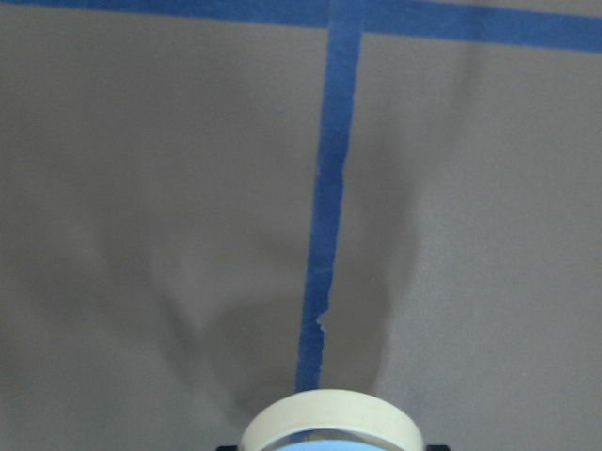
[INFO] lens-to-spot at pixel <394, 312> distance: 6.8 inches
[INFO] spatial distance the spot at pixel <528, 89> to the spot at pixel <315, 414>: 4.9 inches
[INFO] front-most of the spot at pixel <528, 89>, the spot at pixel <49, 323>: the spot at pixel <528, 89>
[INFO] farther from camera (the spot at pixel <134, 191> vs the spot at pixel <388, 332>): the spot at pixel <388, 332>
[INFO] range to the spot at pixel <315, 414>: 5.2 inches
